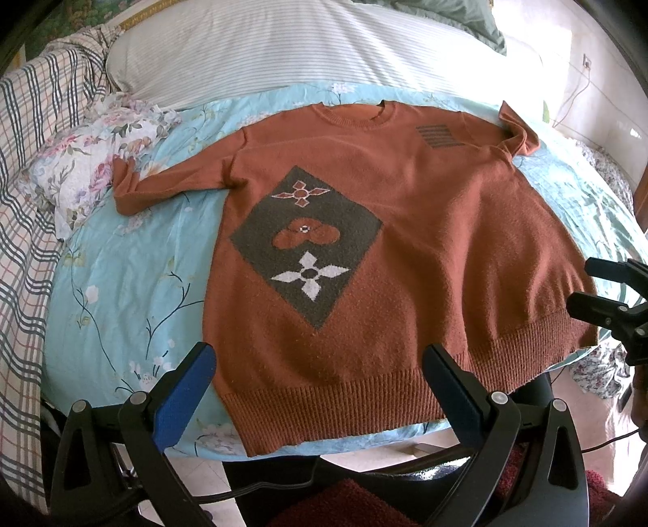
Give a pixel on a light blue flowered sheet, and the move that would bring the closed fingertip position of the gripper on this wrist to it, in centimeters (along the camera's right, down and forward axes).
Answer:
[121,283], offset (-27.7, -1.8, 14.1)

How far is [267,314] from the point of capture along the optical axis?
210 mm

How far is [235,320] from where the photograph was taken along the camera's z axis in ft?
0.694

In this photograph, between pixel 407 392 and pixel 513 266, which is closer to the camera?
pixel 407 392

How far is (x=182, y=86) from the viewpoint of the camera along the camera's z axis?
0.464 m

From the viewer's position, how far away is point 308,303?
215 mm

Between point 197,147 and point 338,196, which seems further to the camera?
point 197,147

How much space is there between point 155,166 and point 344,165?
1.373ft

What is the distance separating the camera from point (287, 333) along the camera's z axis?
0.652ft

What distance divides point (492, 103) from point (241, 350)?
3.124 feet

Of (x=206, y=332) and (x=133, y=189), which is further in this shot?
(x=133, y=189)

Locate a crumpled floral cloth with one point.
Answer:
[92,155]

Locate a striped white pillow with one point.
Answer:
(303, 48)

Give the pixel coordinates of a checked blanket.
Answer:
(25, 159)

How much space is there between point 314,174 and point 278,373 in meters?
0.245

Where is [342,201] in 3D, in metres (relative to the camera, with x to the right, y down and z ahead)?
(0.028, -0.082, 0.285)

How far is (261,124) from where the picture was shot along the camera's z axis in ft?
1.418

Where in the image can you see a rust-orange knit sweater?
[426, 243]

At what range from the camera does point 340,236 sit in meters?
0.257

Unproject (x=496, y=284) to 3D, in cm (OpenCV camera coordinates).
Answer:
(17.9, 1.2, 20.5)

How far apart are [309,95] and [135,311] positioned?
1.898 feet

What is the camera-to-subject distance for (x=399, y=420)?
0.516 feet
